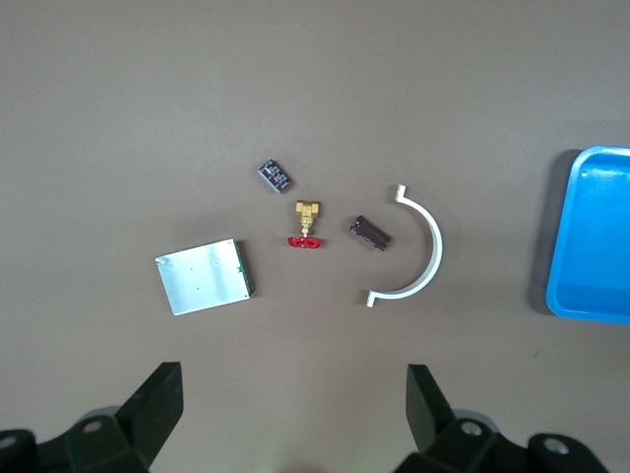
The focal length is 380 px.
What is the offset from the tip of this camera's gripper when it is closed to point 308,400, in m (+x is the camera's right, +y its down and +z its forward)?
(-0.006, 0.217, 0.501)

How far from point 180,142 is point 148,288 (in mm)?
251

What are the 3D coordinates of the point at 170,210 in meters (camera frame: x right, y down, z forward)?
(-0.241, -0.050, 0.623)

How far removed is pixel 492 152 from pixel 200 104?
1.512 feet

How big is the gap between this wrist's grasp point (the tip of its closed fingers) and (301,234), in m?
0.462

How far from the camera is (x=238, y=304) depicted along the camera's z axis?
0.643m

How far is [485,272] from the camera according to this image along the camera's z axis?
61.7 centimetres

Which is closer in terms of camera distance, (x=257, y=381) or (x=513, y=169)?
(x=513, y=169)

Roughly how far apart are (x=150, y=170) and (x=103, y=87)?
5.76 inches

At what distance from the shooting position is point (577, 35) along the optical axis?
55.7cm

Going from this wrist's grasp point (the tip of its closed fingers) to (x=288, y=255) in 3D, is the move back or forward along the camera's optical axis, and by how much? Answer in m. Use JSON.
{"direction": "forward", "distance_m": 0.463}

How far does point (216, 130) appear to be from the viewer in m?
0.600

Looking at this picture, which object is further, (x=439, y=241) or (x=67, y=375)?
(x=67, y=375)

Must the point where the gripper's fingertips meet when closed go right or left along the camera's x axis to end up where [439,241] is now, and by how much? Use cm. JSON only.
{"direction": "right", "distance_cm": 19.8}

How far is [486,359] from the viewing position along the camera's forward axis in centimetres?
64.0

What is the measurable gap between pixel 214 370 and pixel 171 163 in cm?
35.8

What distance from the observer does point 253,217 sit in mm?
619

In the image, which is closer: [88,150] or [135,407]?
[135,407]

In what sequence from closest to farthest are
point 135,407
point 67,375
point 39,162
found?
point 135,407 → point 39,162 → point 67,375

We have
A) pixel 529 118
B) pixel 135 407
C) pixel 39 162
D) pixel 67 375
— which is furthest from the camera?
pixel 67 375

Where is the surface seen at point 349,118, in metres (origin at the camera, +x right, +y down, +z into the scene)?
(0.049, -0.188, 0.589)

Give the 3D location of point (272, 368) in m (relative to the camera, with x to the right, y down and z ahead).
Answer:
(-0.080, 0.220, 0.659)

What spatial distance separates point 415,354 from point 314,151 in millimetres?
376

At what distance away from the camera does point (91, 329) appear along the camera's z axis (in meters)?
0.662

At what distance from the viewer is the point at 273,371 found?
66.0cm

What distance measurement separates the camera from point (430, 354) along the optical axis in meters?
0.643

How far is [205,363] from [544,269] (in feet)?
1.934
